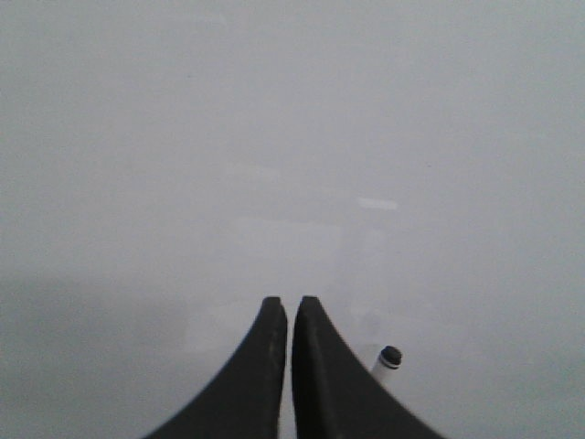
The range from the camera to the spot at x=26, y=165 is 263mm.
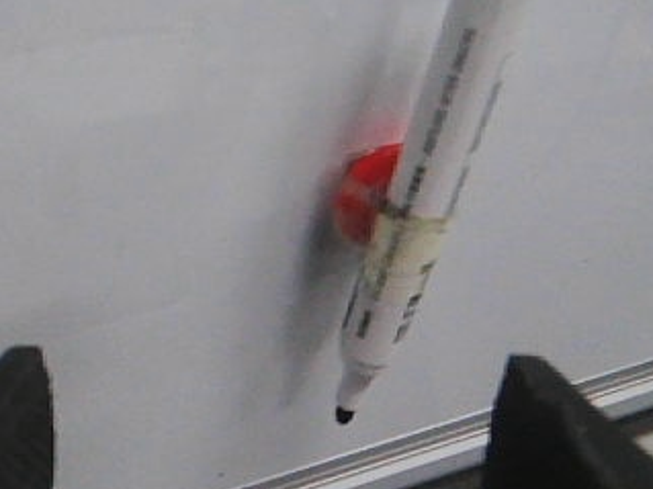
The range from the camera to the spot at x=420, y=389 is 301mm.
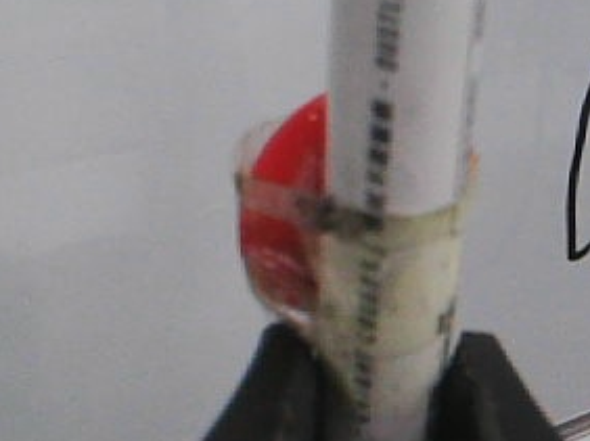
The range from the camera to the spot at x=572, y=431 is 348mm.
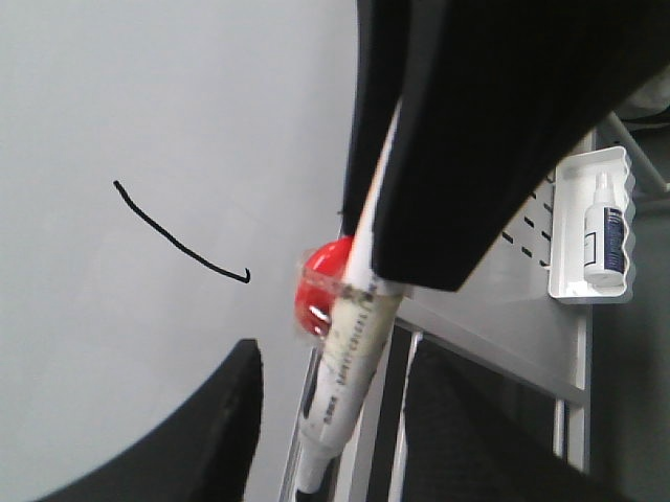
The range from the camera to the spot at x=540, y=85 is 87mm.
